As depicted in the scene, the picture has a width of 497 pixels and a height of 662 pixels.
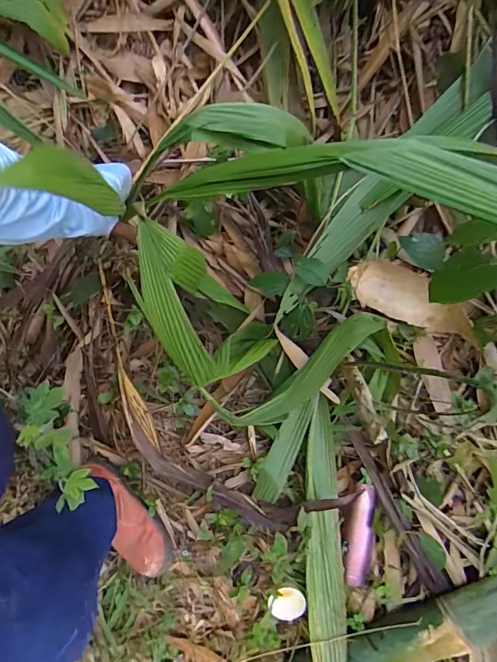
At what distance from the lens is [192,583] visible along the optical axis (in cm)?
94.1

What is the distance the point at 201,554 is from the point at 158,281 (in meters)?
0.69

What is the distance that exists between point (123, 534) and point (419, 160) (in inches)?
35.27

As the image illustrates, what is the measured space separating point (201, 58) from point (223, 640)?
119.7 centimetres

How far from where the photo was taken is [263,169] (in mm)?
408

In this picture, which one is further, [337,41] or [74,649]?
[337,41]

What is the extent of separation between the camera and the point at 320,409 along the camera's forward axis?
0.91 metres

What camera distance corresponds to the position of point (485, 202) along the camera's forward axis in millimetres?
392

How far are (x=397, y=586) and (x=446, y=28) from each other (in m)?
1.10

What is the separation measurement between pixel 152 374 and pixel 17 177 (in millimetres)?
696

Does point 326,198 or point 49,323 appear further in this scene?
point 49,323

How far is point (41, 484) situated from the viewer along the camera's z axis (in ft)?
3.58

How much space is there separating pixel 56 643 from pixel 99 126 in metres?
0.87

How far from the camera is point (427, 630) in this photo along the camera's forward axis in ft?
2.71

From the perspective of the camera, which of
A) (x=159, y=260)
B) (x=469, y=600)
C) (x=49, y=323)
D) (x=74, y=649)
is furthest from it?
(x=49, y=323)

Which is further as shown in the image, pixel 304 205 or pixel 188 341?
pixel 304 205

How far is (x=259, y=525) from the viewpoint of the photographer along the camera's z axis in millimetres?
850

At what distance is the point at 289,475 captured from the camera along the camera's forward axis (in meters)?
0.91

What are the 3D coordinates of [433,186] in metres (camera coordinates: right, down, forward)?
(0.166, -0.130, 0.383)

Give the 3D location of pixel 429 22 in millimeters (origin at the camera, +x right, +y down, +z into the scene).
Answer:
(343, -586, 810)

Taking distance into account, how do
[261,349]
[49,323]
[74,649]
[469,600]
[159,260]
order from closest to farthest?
[159,260]
[74,649]
[261,349]
[469,600]
[49,323]

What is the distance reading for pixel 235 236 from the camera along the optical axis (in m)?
0.89

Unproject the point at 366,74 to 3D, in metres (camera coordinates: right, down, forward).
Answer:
(0.232, -0.505, 0.838)
